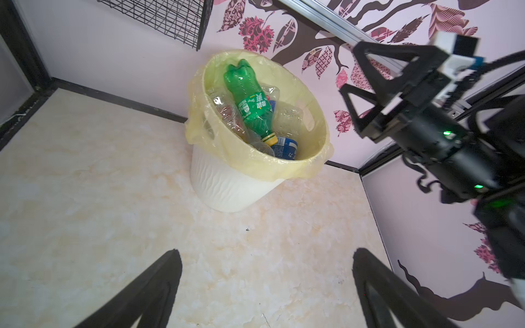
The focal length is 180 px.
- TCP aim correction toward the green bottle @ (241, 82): left by 4.1 cm, then up by 4.9 cm
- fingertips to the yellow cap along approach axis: 27.1 cm
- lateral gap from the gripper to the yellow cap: right by 1.4 cm
